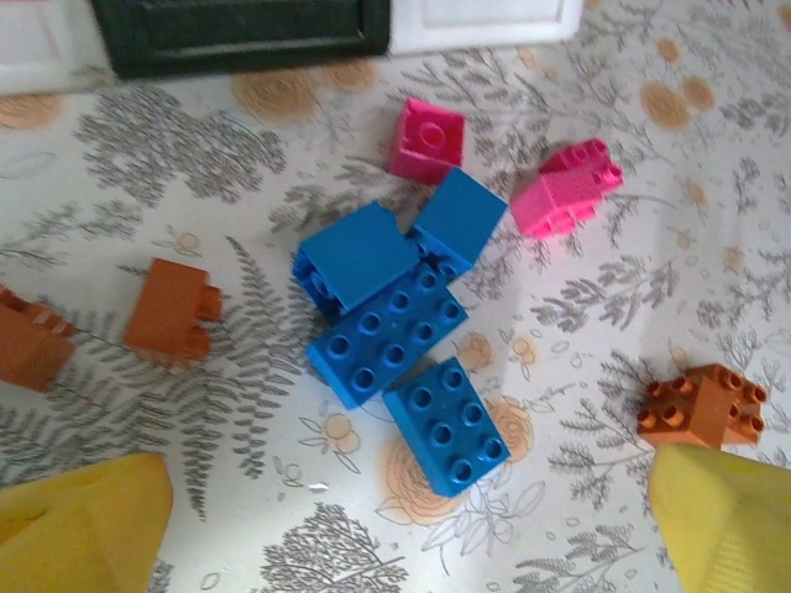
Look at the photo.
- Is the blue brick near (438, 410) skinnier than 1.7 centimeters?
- No.
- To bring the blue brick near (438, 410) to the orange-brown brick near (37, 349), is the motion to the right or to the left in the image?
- Left.
